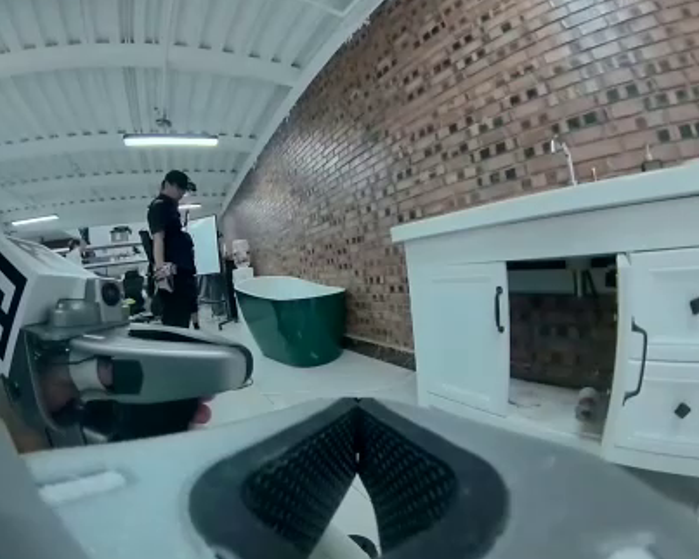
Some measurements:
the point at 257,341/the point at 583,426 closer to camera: the point at 583,426
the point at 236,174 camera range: 16 ft
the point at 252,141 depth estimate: 12 ft
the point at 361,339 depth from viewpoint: 6 ft
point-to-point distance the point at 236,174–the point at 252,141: 4 ft
